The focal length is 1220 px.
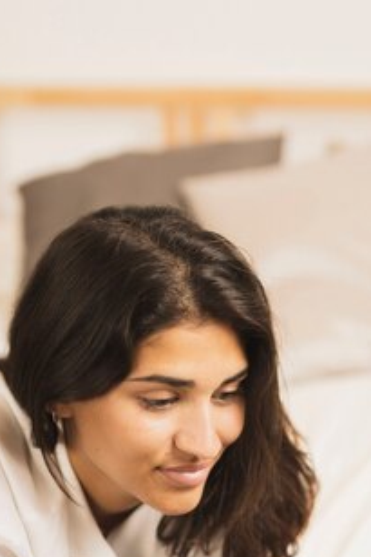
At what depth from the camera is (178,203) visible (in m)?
2.37

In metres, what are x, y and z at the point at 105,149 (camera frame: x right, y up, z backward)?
(-0.19, 0.31, -2.97)

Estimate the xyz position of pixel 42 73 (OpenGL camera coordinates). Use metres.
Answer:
(-0.33, 0.47, -2.89)

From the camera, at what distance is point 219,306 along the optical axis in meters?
1.02

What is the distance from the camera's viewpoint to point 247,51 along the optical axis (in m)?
2.93

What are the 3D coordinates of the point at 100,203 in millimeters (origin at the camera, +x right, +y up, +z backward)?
(-158, 139, -2307)

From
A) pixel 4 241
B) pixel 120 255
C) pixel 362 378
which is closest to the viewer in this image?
pixel 120 255

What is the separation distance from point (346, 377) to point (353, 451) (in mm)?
370

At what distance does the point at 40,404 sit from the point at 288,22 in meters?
2.04

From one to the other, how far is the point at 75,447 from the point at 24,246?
51.8 inches

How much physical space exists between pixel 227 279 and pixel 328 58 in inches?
78.3

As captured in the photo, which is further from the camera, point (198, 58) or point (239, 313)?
point (198, 58)

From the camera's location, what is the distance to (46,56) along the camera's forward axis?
114 inches

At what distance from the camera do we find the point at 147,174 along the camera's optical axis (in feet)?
7.83

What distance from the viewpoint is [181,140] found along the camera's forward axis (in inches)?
116

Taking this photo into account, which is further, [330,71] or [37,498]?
[330,71]

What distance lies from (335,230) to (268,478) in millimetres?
1088

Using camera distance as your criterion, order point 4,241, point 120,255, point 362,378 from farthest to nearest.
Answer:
point 4,241
point 362,378
point 120,255

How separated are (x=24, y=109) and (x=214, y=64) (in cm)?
46

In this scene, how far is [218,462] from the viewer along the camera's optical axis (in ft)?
3.76

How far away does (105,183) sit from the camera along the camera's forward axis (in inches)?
92.4

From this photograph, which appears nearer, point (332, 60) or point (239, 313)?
point (239, 313)

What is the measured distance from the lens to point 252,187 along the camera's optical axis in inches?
88.4
